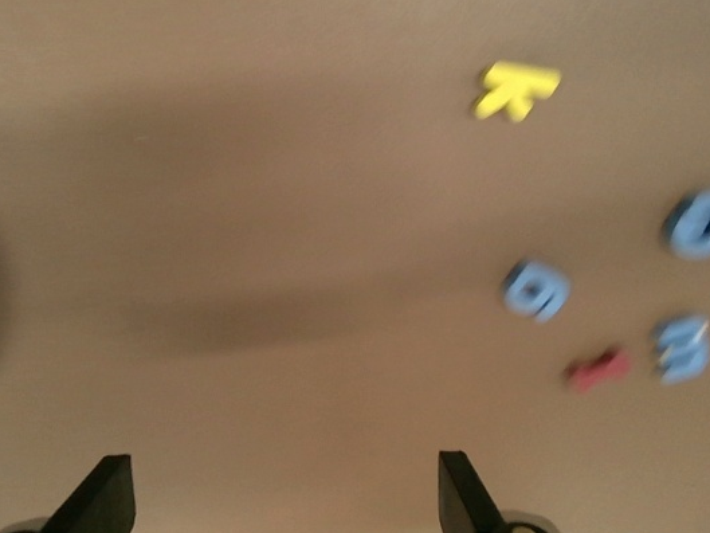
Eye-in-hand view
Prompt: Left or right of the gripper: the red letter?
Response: right

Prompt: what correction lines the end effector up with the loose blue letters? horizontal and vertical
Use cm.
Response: right by 13.1, up by 3.7

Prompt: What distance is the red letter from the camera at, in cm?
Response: 30.2

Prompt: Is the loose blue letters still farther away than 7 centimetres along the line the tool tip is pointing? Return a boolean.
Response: True

